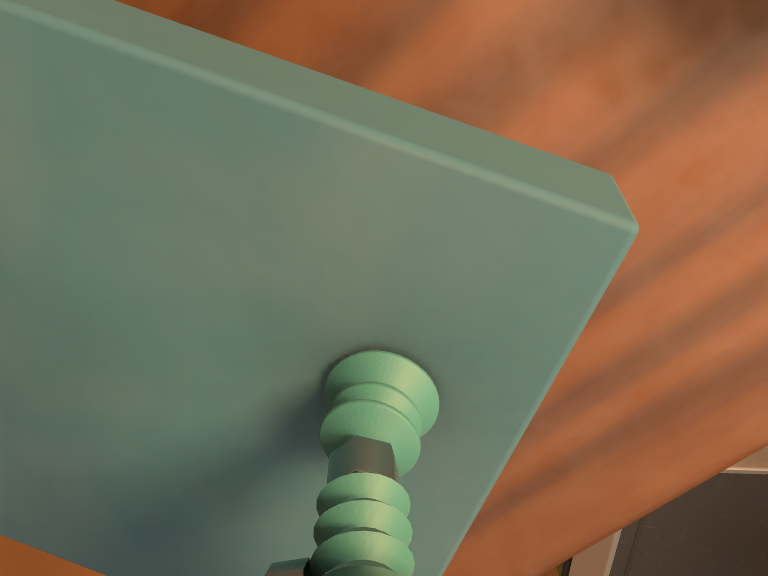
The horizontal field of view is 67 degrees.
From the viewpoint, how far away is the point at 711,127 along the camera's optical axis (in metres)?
0.233

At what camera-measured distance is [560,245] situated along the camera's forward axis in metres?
0.102

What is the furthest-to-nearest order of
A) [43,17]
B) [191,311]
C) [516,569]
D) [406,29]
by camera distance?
[516,569], [406,29], [191,311], [43,17]

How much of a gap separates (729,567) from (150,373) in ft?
4.152

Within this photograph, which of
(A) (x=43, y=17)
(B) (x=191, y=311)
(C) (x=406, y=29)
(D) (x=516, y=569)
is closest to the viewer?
(A) (x=43, y=17)

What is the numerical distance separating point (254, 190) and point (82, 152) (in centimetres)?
3.5

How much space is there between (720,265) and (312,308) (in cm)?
21.8

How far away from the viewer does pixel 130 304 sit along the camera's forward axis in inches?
5.01

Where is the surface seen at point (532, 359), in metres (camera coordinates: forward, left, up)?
(0.114, -0.029, -0.014)

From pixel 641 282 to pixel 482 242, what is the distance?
7.39 inches

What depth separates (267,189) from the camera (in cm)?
10.8

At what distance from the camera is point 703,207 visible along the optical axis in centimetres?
24.8

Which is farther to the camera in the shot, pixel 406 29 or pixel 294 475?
pixel 406 29

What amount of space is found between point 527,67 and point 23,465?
0.217 metres

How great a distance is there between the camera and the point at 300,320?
120 mm

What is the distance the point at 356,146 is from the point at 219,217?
3.2cm

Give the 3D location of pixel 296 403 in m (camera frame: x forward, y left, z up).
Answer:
(0.131, 0.020, -0.026)

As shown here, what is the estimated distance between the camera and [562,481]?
0.316 meters

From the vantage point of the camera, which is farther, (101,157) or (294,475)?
(294,475)

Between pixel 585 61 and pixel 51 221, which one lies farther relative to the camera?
pixel 585 61

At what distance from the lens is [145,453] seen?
14.9cm

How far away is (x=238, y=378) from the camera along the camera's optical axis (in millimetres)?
131

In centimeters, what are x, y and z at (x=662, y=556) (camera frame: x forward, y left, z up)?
(105.9, -51.2, -49.4)
